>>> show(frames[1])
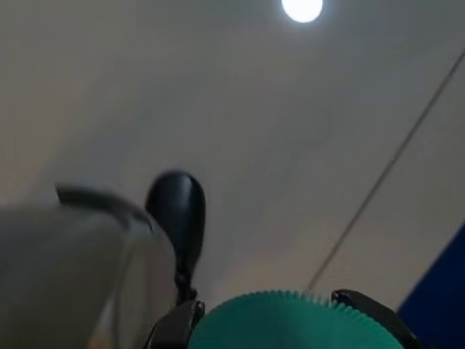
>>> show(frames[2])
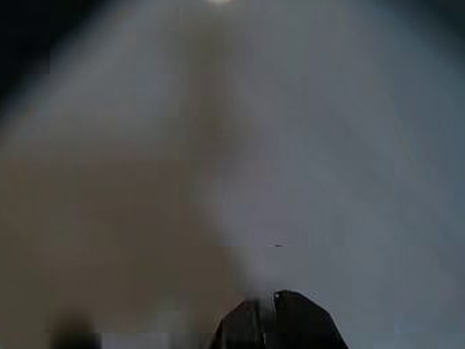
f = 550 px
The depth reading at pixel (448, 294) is 58 cm.
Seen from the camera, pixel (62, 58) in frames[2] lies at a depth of 74 cm.
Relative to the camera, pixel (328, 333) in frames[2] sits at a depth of 9 cm.
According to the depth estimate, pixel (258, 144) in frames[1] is 64 cm from the camera.
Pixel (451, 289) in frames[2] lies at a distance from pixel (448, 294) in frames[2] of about 1 cm.
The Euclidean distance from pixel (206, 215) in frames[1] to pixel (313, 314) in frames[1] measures 57 cm.
